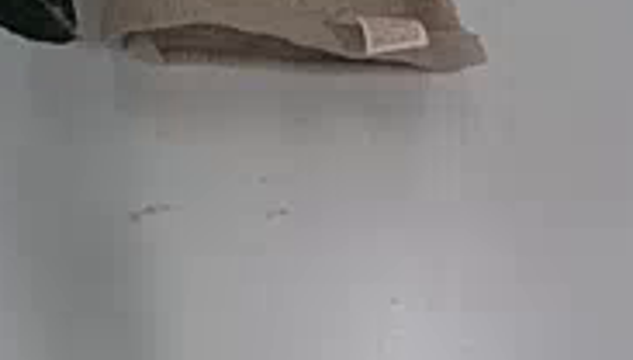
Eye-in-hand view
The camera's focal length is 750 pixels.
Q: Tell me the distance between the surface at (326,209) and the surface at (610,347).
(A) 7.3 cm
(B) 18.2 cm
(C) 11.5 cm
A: (B) 18.2 cm
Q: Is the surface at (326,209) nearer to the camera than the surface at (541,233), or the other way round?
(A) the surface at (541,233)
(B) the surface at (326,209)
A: (B) the surface at (326,209)
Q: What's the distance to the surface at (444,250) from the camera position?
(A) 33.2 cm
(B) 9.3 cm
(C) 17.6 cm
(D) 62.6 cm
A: (A) 33.2 cm
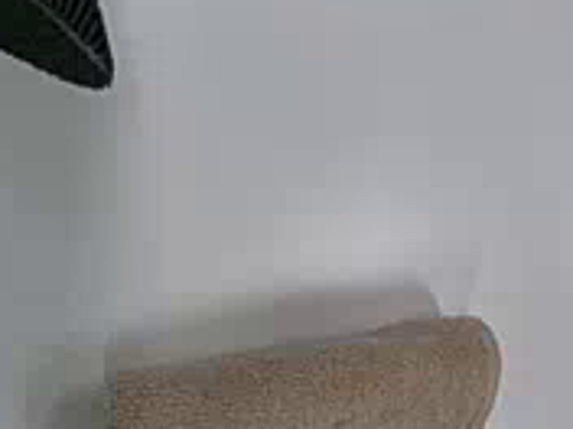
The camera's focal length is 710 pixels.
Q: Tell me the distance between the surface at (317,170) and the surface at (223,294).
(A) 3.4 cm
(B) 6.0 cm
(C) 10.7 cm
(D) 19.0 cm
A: (B) 6.0 cm
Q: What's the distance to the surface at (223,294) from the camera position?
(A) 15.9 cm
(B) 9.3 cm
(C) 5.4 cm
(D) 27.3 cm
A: (D) 27.3 cm
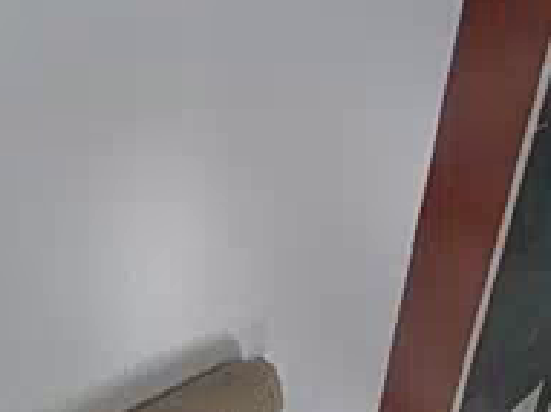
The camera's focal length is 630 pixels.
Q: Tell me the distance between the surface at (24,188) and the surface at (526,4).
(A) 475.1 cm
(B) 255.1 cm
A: (B) 255.1 cm
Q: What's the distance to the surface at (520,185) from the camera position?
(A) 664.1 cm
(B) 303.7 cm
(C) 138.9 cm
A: (B) 303.7 cm
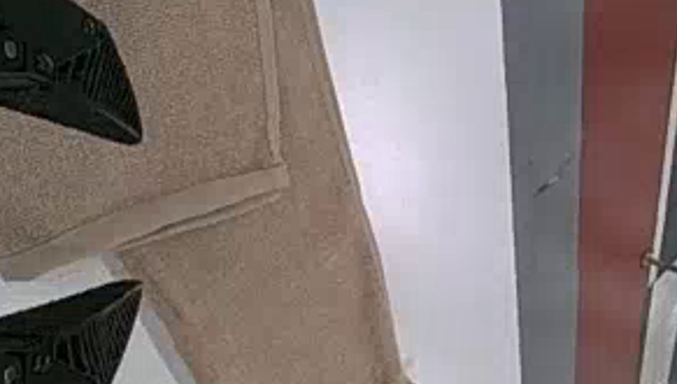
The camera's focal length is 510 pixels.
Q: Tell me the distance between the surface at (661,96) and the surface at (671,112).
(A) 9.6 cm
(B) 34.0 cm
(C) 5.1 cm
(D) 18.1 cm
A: (D) 18.1 cm
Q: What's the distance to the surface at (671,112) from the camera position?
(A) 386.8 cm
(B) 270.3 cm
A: (B) 270.3 cm
